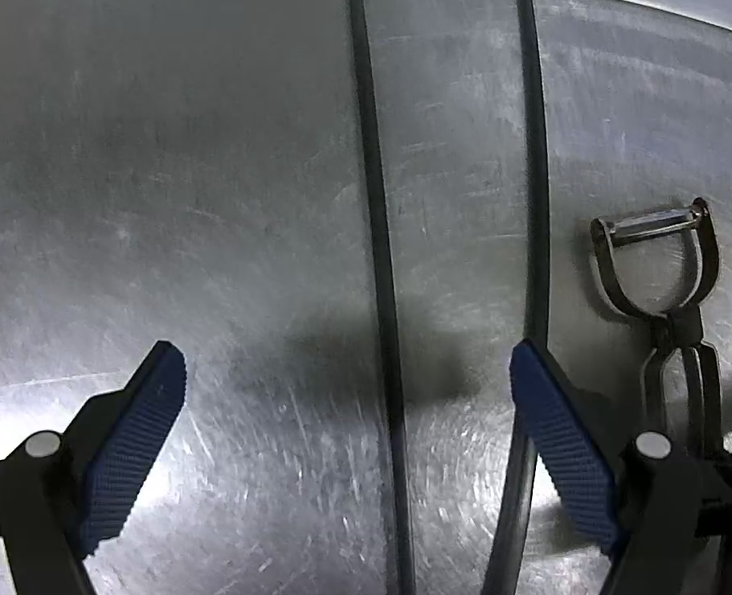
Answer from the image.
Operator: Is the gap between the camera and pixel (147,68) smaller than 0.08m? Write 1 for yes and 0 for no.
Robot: 0
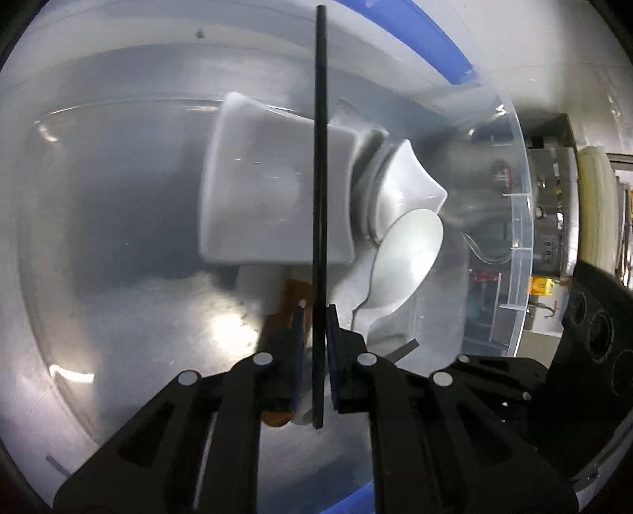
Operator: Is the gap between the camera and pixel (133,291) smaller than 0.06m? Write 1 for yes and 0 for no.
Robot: 0
